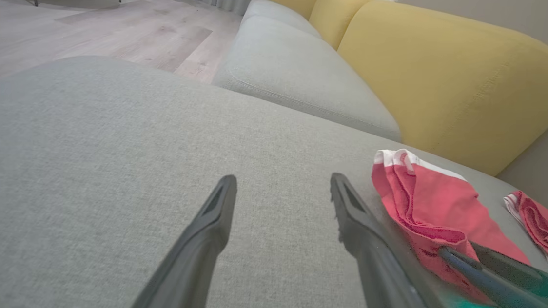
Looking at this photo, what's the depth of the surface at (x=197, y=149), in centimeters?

26 cm

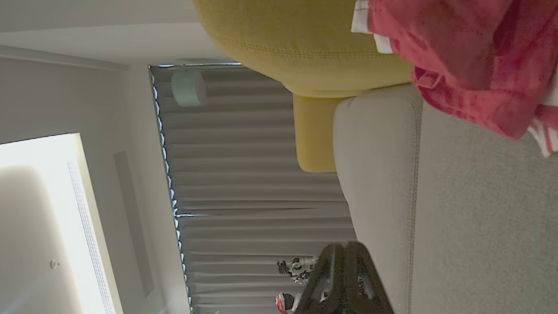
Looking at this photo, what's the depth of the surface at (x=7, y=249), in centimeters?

234 cm

